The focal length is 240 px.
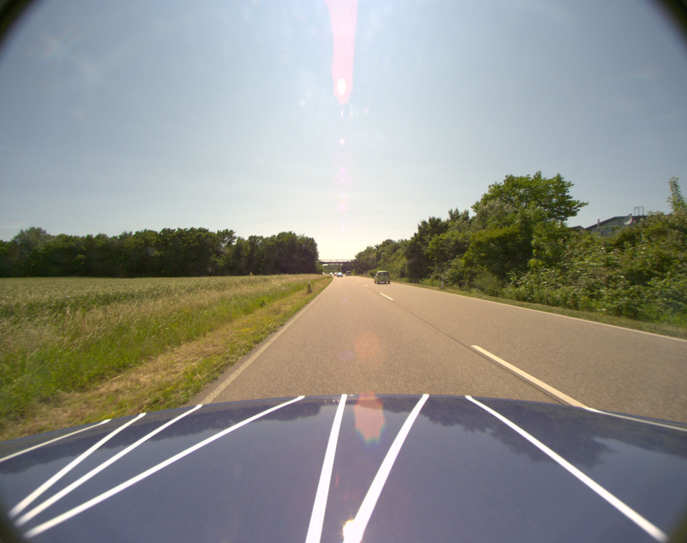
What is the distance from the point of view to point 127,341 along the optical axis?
529cm

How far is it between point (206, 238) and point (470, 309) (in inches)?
3394

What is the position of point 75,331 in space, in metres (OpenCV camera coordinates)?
(-6.17, 1.32, 5.53)

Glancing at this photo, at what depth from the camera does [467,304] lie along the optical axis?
36.4 feet

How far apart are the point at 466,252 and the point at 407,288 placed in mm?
6930

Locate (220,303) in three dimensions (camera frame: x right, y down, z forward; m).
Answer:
(-5.25, 1.26, 10.17)

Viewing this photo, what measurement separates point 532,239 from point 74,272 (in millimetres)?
119354

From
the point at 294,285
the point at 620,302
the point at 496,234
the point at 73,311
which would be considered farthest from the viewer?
the point at 294,285

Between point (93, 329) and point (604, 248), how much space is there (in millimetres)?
18790

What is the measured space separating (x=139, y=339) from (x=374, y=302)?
31.4 feet

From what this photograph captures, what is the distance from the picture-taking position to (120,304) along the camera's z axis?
28.4ft

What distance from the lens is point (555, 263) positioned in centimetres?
1231

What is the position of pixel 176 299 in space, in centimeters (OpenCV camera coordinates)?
(-715, 108, 1023)

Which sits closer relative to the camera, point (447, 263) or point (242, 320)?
point (242, 320)

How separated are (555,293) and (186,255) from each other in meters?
88.7

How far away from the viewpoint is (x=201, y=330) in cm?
666

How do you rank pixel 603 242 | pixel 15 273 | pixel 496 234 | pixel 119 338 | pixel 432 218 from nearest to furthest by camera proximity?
pixel 119 338, pixel 603 242, pixel 496 234, pixel 432 218, pixel 15 273

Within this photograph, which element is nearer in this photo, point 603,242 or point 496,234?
point 603,242

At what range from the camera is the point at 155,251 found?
78.8 meters

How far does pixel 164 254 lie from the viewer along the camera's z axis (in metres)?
78.2

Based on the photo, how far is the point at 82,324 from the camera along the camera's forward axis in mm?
6221

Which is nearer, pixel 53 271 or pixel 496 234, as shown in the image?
pixel 496 234

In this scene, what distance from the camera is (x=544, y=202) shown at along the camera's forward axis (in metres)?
28.9
